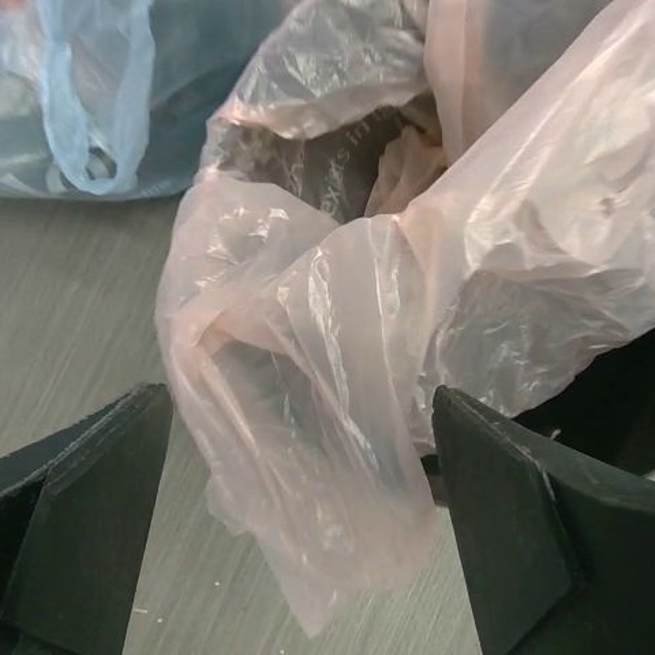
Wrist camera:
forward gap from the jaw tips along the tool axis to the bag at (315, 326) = 1.5 cm
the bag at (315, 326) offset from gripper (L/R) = right by 0.4 cm
